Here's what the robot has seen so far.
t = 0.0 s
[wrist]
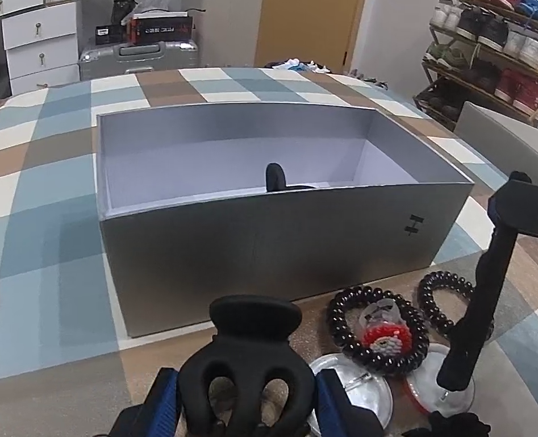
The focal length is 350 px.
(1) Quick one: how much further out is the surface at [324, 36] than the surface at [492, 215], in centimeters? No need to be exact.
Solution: around 201cm
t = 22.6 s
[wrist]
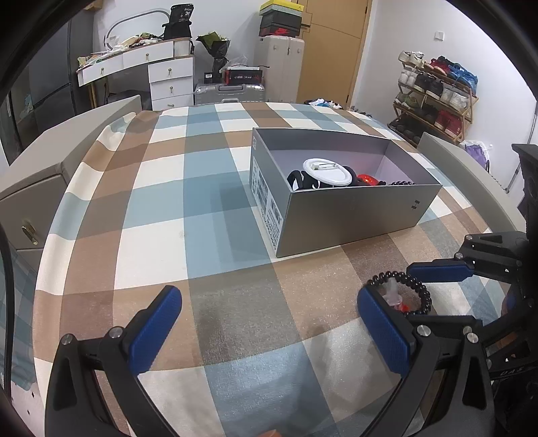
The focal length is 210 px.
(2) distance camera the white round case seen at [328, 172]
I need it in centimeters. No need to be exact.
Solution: around 16cm
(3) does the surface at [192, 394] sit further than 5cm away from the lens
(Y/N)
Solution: Y
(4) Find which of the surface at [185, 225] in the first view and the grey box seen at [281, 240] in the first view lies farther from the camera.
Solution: the grey box seen at [281, 240] in the first view
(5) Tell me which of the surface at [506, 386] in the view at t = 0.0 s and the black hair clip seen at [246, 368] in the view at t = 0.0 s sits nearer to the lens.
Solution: the black hair clip seen at [246, 368] in the view at t = 0.0 s
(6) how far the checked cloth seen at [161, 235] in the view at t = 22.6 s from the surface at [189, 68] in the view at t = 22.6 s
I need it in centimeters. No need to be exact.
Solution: around 156cm
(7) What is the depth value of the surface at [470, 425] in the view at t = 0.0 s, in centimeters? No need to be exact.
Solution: around 11cm
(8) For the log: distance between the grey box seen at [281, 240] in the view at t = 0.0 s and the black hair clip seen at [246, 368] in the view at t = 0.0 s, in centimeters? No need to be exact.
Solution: around 5cm
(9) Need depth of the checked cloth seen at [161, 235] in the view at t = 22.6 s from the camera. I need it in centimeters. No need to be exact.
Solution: around 16cm
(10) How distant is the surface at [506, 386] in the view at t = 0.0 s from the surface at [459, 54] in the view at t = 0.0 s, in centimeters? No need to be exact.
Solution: around 173cm
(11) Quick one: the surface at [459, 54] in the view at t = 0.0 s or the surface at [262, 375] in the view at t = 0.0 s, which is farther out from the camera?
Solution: the surface at [459, 54] in the view at t = 0.0 s
